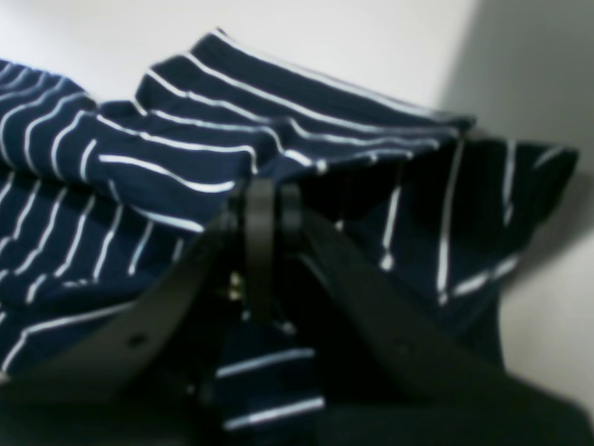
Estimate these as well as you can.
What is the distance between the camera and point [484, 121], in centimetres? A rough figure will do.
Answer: 21 centimetres
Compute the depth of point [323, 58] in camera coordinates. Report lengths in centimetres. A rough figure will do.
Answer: 24 centimetres
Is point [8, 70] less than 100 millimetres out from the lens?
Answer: No
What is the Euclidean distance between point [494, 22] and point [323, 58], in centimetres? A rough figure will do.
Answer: 11 centimetres
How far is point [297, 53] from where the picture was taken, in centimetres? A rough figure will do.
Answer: 24 centimetres
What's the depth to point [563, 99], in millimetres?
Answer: 209 millimetres
